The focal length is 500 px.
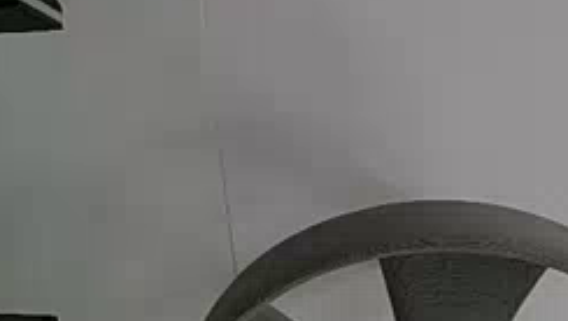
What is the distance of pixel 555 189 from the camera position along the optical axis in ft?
1.607

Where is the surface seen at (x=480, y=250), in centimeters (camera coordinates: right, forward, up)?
(8.5, 21.6, -3.9)

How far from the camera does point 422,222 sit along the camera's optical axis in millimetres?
230

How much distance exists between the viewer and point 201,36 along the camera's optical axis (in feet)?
1.442

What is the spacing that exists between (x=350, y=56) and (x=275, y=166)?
125 mm

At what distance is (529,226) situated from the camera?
227 millimetres

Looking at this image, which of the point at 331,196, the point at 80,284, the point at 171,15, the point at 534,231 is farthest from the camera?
the point at 80,284

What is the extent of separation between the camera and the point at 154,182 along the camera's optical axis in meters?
0.500

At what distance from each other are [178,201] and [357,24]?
0.244 metres

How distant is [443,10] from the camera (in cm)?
42.6

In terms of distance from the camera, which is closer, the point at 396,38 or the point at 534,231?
the point at 534,231

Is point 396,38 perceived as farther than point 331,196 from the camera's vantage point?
No

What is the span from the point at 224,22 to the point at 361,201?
215 millimetres

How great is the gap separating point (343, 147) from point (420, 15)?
136mm

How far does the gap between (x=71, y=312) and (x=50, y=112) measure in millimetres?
241

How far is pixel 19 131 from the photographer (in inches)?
18.98

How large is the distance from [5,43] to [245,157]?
0.779 feet

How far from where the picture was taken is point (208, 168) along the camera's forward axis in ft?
1.613

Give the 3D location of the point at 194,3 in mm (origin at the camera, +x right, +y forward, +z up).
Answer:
(-76, 429, 133)

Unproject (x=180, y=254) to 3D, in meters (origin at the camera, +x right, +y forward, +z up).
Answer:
(-0.110, 0.533, -0.101)

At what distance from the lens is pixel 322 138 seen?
0.475 meters

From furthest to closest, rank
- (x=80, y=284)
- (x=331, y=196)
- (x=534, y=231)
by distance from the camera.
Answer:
(x=80, y=284), (x=331, y=196), (x=534, y=231)
